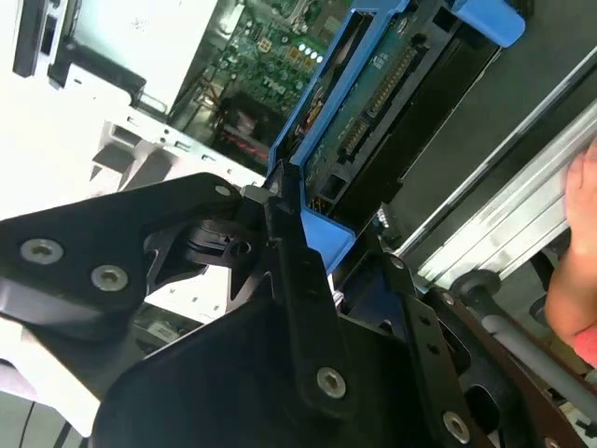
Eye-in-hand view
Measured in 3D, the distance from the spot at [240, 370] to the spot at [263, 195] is 6.5 cm.
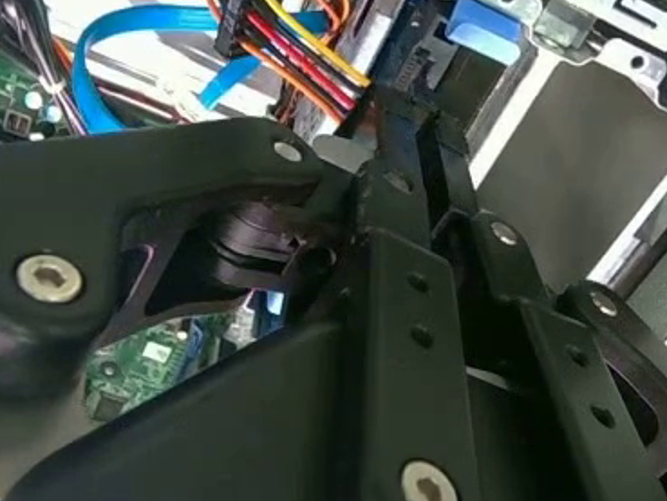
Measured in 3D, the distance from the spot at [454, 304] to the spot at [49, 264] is 4.8 cm.
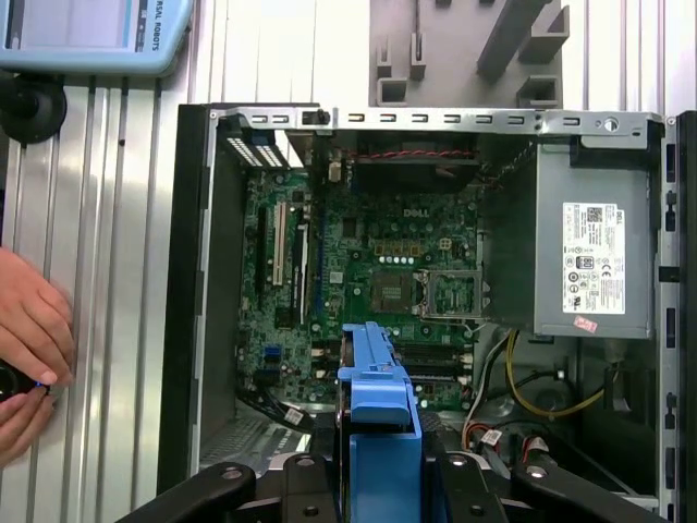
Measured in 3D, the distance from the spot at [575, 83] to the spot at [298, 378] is 43.6 cm.
